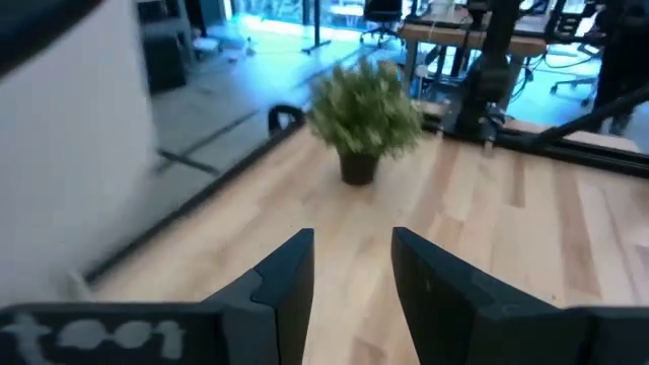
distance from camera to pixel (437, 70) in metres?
2.49 m.

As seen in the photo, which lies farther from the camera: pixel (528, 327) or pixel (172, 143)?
Pixel (172, 143).

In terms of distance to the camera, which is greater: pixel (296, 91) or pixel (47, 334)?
Pixel (296, 91).

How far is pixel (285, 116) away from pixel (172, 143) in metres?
1.91 m.

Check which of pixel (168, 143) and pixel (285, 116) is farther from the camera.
Pixel (168, 143).

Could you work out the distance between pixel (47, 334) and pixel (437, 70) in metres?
2.75 m.

